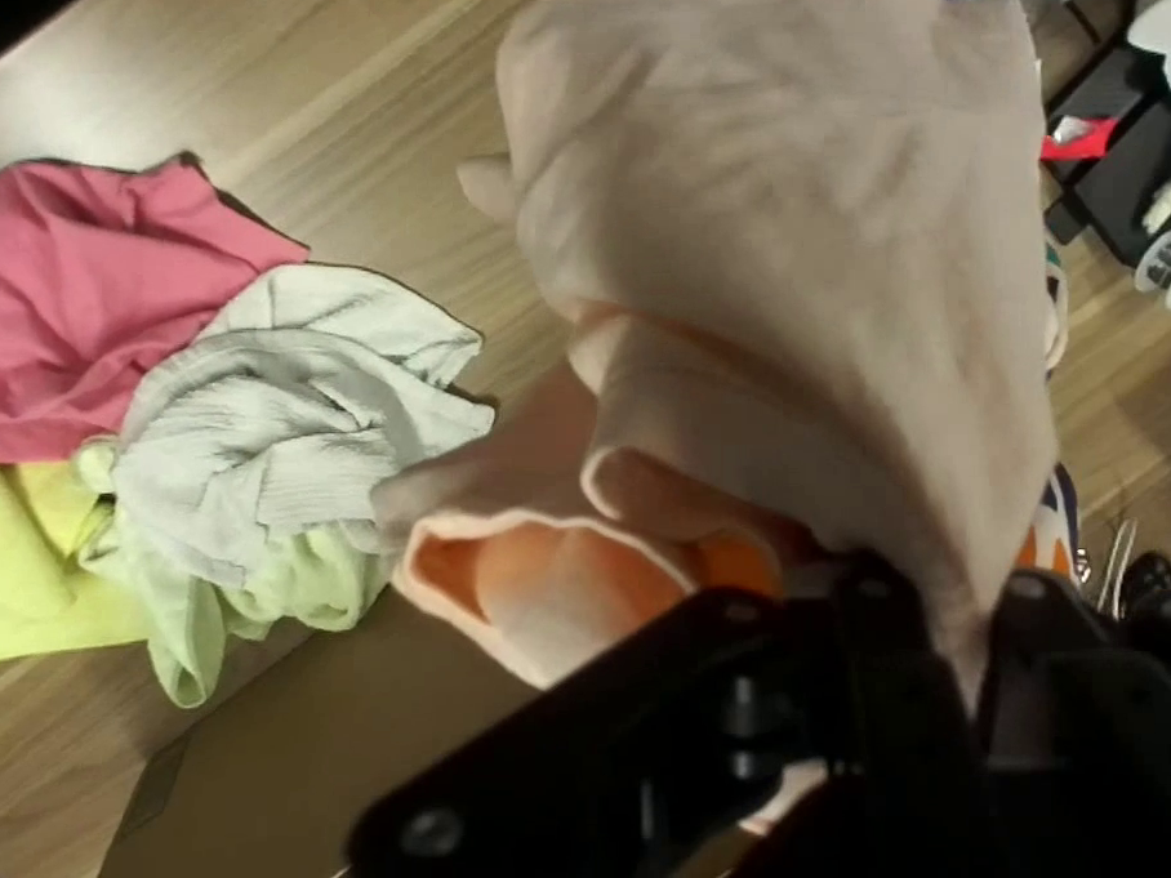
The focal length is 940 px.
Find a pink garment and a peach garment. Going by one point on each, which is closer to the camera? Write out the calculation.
Pink garment: pixel (70, 267), depth ≈ 54.2 cm
Peach garment: pixel (632, 480), depth ≈ 15.4 cm
Compare the depths: 15.4 < 54.2
Answer: peach garment
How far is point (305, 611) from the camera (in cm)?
65.4
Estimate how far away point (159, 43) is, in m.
0.535
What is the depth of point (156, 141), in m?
0.552
